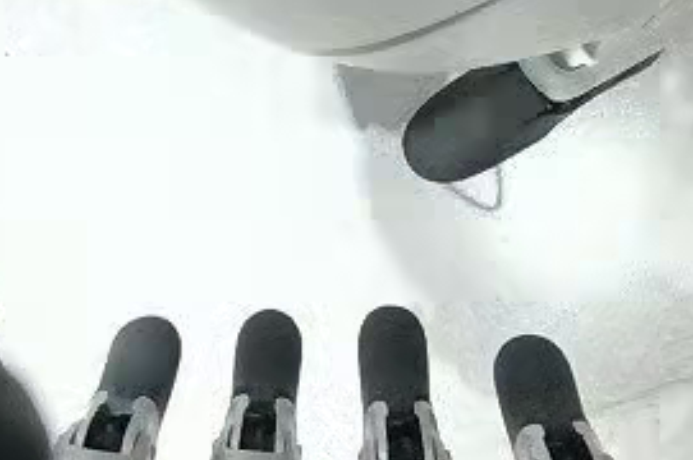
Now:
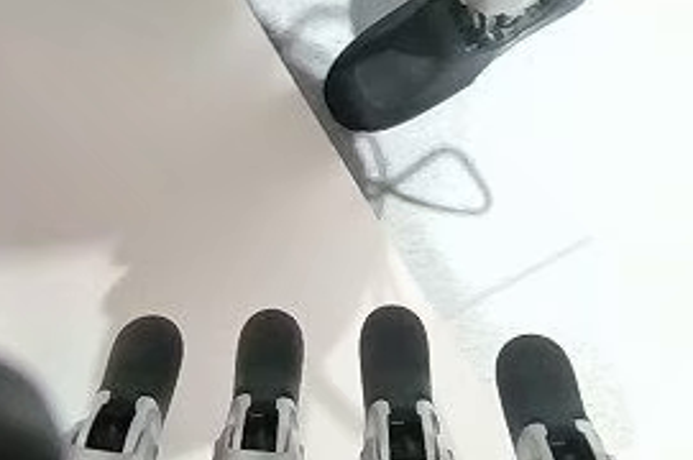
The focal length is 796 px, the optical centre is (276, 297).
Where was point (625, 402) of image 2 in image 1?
out of view
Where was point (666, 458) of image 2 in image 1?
out of view
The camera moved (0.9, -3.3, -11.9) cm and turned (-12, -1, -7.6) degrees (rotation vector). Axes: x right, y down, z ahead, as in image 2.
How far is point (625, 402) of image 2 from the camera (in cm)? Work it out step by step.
Match in image 1: out of view, so can't triangulate
Estimated depth ≈ 53.2 cm
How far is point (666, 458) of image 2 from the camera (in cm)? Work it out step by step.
Match in image 1: out of view, so can't triangulate
Estimated depth ≈ 53.1 cm
